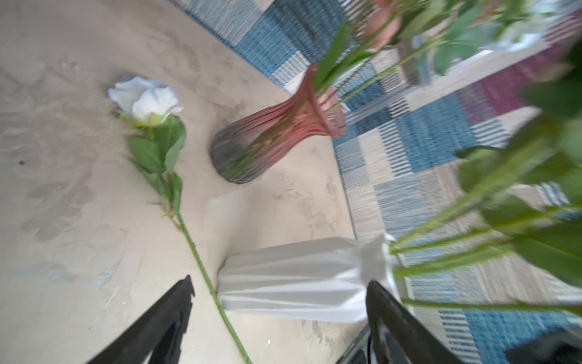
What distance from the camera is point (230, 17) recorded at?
481 mm

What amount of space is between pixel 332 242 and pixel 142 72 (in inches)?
14.01

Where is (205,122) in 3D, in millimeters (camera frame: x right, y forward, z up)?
(-137, 377, 92)

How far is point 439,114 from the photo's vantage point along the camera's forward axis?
70.7 cm

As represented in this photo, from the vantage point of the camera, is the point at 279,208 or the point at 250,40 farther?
the point at 250,40

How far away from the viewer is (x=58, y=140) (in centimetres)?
21.6

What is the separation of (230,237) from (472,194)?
31.0cm

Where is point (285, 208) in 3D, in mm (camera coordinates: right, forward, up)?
(14, 487, -72)

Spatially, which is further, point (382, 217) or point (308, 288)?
point (382, 217)

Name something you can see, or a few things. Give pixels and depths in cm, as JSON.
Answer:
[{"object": "loose rose", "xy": [143, 99], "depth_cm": 24.7}]

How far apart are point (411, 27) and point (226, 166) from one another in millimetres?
319

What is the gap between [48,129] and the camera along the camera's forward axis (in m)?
0.212

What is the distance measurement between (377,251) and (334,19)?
0.562m

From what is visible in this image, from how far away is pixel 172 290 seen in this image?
0.269ft

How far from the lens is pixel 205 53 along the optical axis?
0.436 m

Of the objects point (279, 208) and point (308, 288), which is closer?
point (308, 288)

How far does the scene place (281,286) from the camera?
0.225 m

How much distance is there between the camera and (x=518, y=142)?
0.423 feet
